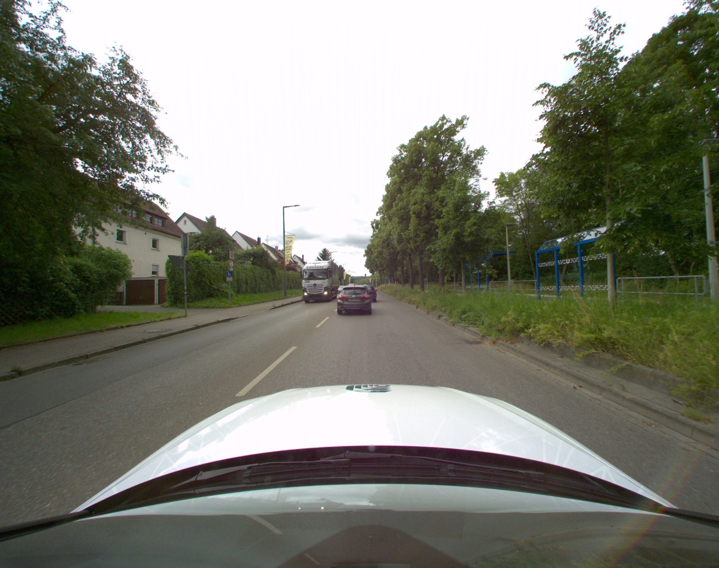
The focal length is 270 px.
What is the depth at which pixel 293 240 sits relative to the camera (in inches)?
1269

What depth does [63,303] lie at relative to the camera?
11.2m

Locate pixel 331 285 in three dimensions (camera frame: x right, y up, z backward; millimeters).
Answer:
(-3227, -294, -26575)

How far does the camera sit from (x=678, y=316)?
3.95 m

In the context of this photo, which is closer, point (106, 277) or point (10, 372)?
point (10, 372)

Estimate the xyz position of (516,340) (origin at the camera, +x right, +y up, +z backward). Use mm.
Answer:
(3593, -1351, -6382)

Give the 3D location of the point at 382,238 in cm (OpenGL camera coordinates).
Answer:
(212, 503, -3144)

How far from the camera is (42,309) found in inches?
411

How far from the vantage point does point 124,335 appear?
874 centimetres

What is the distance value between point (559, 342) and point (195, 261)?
22204 millimetres

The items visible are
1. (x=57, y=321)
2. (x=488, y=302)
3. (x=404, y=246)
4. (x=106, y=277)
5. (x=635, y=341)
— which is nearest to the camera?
(x=635, y=341)

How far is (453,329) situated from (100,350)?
32.2 feet

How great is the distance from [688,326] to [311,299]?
926 inches

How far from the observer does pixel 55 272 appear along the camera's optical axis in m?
10.9

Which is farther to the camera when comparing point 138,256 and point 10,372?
point 138,256

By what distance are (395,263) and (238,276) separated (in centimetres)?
2345

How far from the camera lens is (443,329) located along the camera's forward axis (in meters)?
9.02

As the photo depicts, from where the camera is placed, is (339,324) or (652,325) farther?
(339,324)

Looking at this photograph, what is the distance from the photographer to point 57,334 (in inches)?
323

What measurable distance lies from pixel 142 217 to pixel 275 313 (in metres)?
7.95

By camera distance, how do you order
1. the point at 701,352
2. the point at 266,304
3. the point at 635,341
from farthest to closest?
the point at 266,304
the point at 635,341
the point at 701,352

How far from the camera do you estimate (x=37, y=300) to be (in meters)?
10.3

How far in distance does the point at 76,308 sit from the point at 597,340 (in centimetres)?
1800
